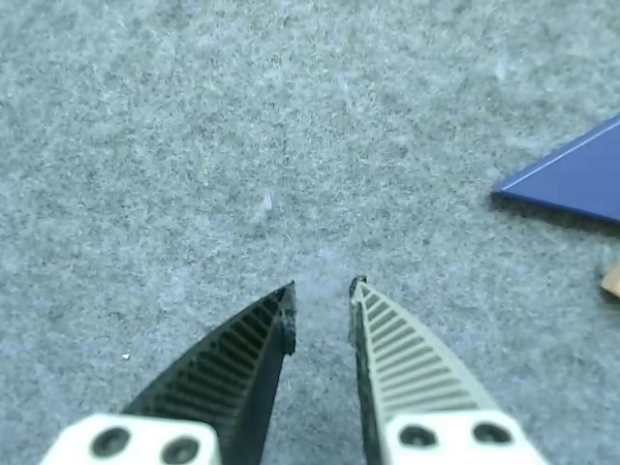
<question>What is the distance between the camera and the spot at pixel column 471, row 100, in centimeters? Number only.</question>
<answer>14.8</answer>
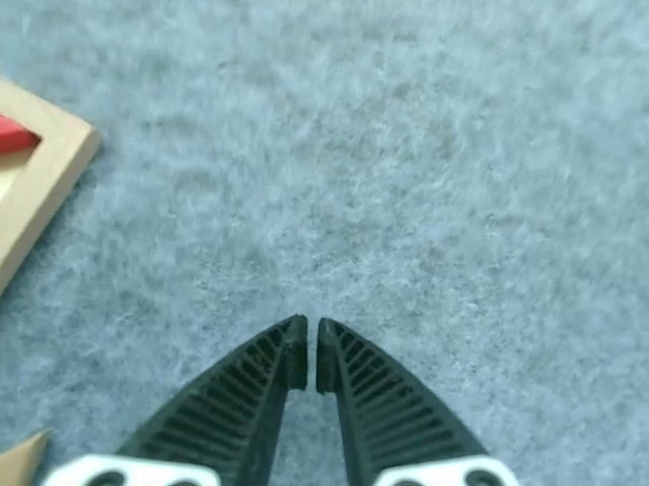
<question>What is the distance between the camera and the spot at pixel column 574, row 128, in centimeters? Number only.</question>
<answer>16.1</answer>
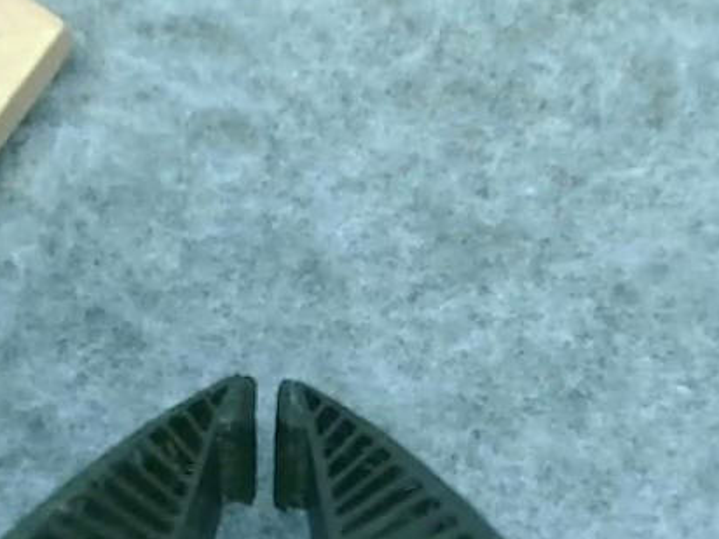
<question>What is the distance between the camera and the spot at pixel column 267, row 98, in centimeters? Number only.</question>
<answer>13.8</answer>
